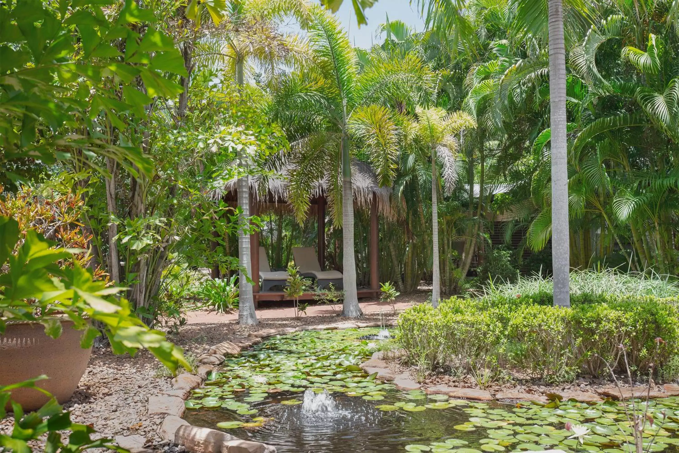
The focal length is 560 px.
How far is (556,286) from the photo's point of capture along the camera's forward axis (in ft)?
18.1

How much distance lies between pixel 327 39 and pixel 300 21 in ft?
1.74

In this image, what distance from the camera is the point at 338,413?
173 inches

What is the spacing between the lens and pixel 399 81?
9.69m

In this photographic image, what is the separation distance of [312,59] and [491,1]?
515cm

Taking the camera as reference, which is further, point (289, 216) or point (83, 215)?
point (289, 216)

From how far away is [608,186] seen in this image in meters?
9.49

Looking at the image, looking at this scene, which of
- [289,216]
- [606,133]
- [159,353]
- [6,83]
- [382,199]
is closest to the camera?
[159,353]

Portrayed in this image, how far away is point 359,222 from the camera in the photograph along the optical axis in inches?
621

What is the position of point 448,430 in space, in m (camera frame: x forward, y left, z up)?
(3.84, -0.75, -1.40)

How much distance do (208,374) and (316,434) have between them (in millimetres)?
2077

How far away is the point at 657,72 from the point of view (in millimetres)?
8812

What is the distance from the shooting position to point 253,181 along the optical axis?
1130 centimetres

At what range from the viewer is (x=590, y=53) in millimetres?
9094

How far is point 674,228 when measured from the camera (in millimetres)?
10227

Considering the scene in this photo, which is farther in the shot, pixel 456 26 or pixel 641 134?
pixel 641 134

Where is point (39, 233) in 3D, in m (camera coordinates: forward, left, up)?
(0.65, 0.35, -0.01)

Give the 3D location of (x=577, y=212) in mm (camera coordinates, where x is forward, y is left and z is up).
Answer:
(10375, -4411, 267)

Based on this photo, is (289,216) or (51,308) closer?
(51,308)

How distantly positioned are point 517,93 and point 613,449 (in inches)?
363

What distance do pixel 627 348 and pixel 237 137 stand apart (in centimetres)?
427

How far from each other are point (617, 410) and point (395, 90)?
22.6ft

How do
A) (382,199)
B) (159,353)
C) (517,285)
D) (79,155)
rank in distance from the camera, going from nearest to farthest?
(159,353) → (79,155) → (517,285) → (382,199)
